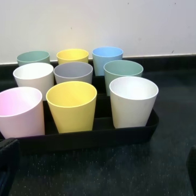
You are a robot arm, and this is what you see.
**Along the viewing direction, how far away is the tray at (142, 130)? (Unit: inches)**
approx. 10.6 in

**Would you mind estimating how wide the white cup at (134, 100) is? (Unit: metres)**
approx. 0.065 m

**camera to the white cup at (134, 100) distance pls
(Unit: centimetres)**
approx. 24.4 cm

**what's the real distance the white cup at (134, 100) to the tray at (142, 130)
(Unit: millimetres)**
approx. 56 mm

